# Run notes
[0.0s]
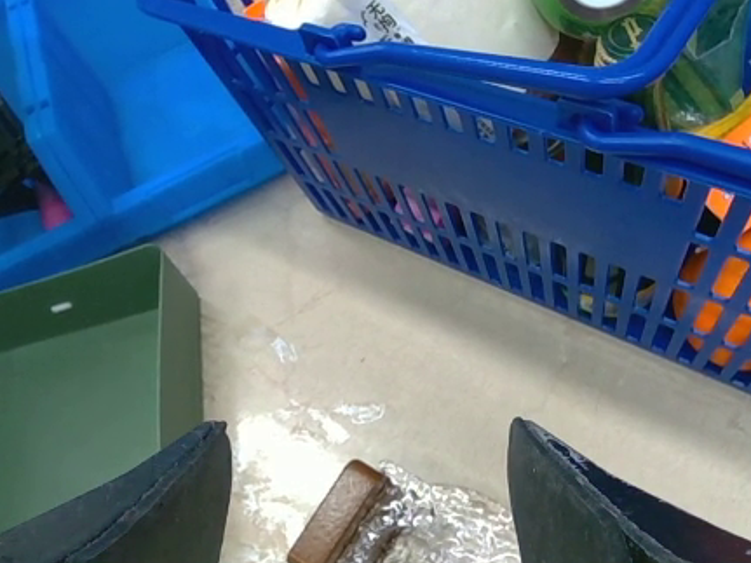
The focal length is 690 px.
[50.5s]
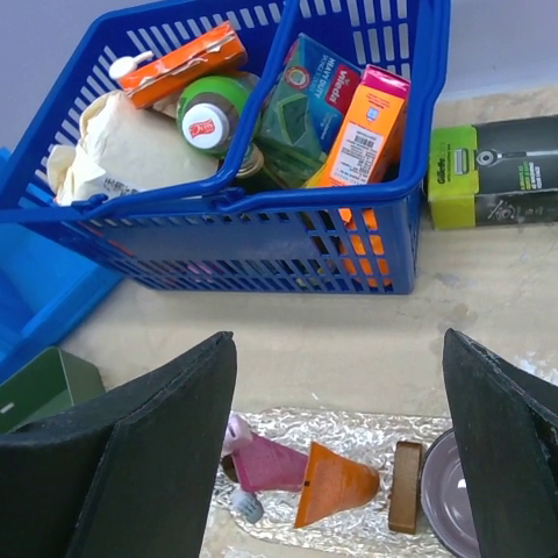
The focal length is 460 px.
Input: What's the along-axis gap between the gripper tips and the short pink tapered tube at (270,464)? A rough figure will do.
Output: About 2 centimetres, forward only.
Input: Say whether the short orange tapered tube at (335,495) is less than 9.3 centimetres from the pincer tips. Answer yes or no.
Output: no
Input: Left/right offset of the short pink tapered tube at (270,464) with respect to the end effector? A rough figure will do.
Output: About 5 centimetres to the left.
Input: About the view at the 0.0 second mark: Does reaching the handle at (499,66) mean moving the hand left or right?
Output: Hmm, right.
